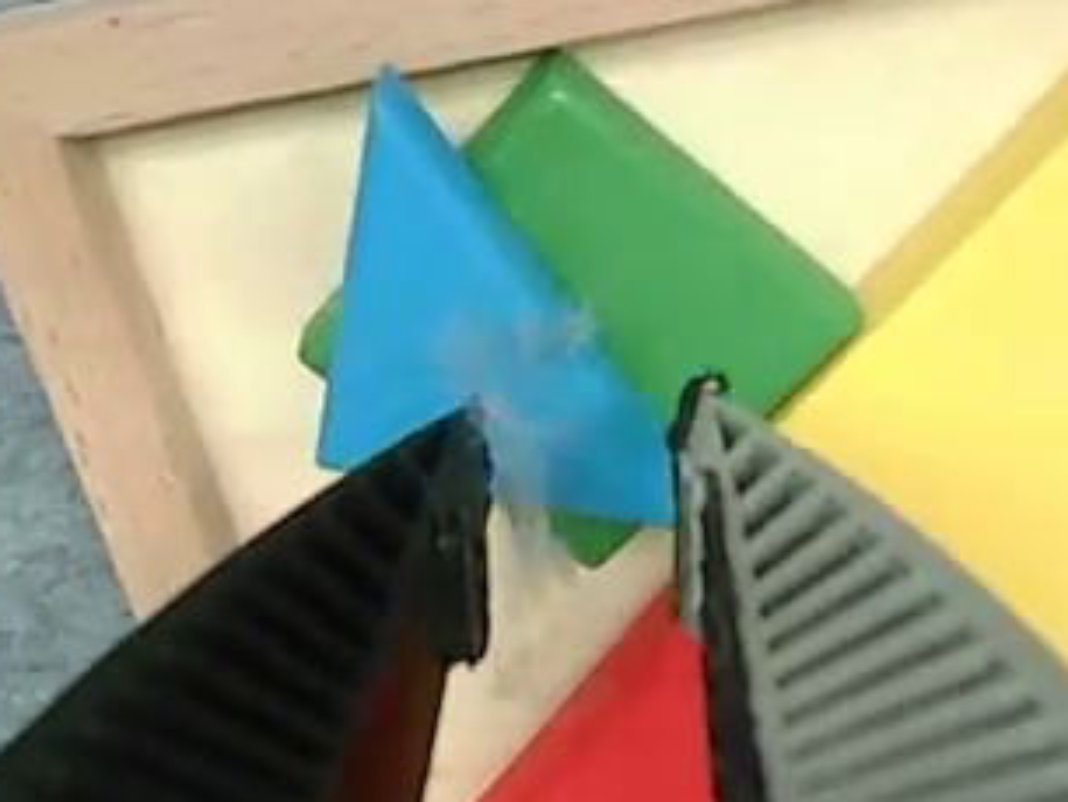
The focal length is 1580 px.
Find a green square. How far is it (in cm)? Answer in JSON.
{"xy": [695, 285], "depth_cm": 13.5}
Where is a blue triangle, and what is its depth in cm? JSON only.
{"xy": [453, 313], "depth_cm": 12.8}
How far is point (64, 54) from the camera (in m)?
0.13
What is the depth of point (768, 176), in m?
0.14
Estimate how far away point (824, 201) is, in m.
0.14
